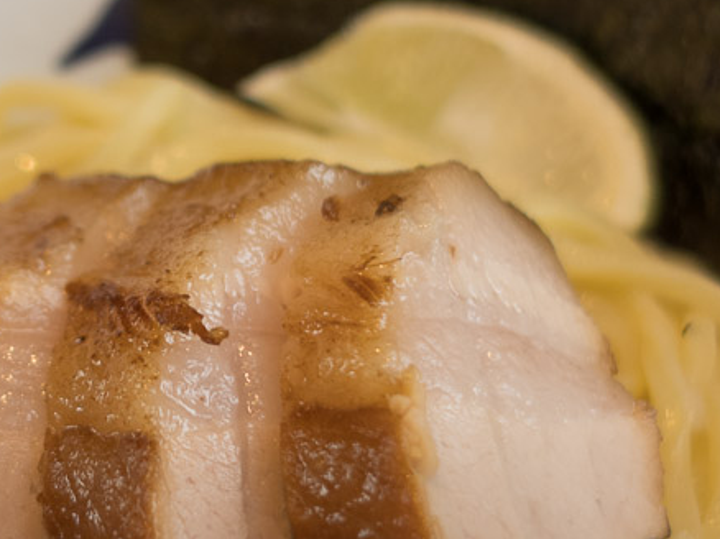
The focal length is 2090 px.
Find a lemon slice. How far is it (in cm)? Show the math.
Pixel: (474, 104)
Edge pixels: (273, 64), (651, 160)
Span in the image = sqrt((651 - 273)^2 + (160 - 64)^2) = 390 px
Actual span: about 5.0 cm
Distance = focal length * actual span / span in the image = 2090 * 5.0 / 390 = 26.8 cm
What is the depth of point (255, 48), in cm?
28.6
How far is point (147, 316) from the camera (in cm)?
21.0
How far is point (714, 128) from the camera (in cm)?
25.6
